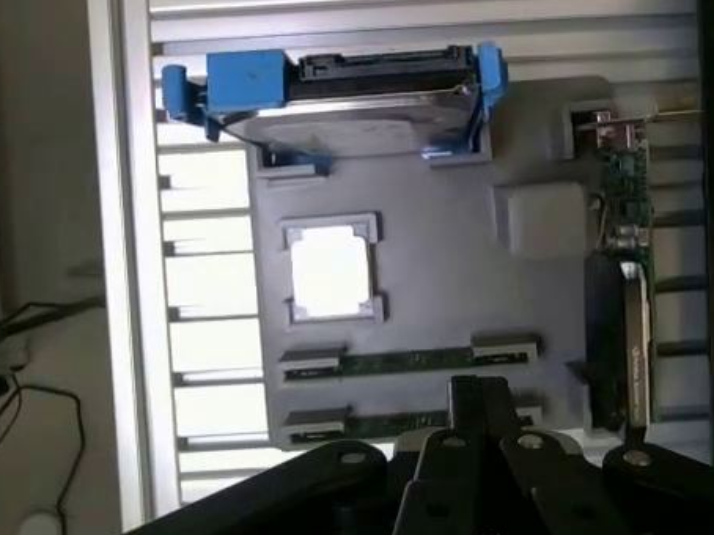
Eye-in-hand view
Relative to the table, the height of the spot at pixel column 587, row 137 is five centimetres.
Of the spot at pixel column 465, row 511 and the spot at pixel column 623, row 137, the spot at pixel column 465, row 511 is higher.
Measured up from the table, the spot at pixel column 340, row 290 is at two centimetres.
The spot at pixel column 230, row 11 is zero centimetres above the table.
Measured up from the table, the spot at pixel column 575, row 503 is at twenty-nine centimetres.
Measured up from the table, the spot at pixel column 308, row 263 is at two centimetres.
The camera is thirty-seven centimetres above the table.
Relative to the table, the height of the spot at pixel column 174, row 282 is zero centimetres.
